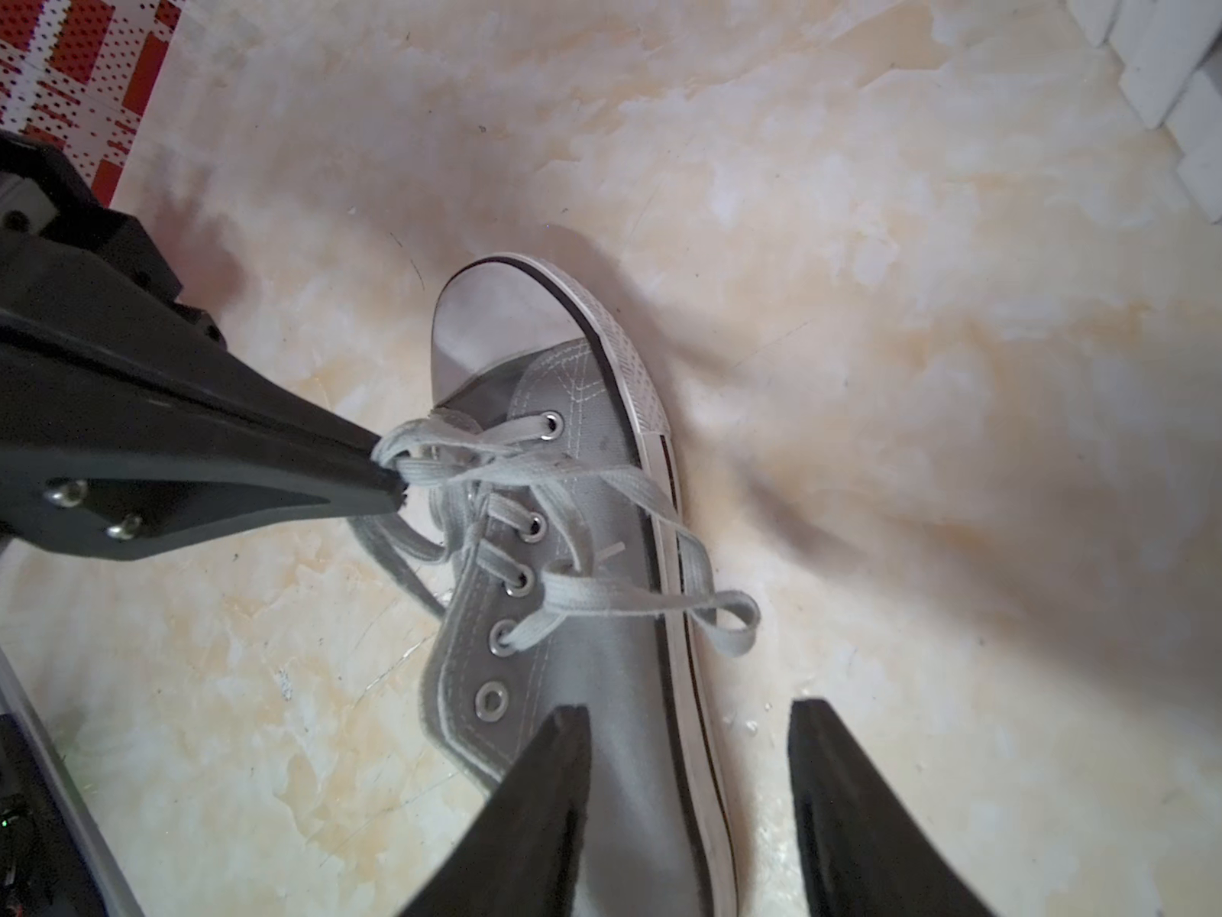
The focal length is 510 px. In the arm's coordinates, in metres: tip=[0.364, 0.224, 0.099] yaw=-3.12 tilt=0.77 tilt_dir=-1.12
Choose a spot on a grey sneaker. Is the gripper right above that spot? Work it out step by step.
Grey sneaker: pixel (619, 600)
Spot straight below the gripper: (781, 667)
Error right in the picture: about -0.040 m
Error up in the picture: about 0.021 m
Picture right, in the arm's axes = (cos(yaw), sin(yaw)) = (cos(-3.12), sin(-3.12)) = (-1.000, -0.022)
Picture up, in the arm's axes = (-sin(yaw), cos(yaw)) = (0.022, -1.000)
Move = error right * picture right + error up * picture up = -0.040 * (-1.000, -0.022) + 0.021 * (0.022, -1.000) = (0.040, -0.020) m
Target = tip + move = (0.364, 0.224) + (0.040, -0.020) = (0.404, 0.204) m
Distance to move = sqrt(0.040^2 + (-0.020)^2) = 0.045 m
Lined up (within 0.02 m)? 0.045 >= 0.02, so no
